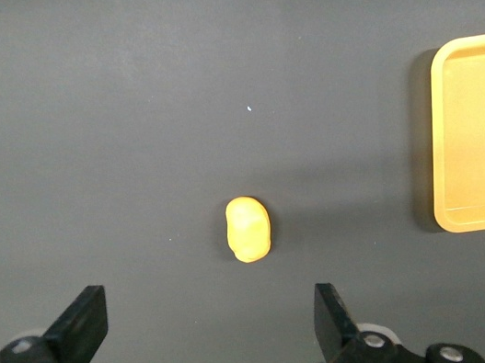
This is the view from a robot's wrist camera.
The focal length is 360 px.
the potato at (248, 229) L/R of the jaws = right
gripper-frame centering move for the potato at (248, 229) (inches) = 1.1 to the right, 1.5 down
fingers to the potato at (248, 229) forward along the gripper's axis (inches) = 12.0
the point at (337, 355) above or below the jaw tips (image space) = below
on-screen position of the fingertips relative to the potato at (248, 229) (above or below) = below
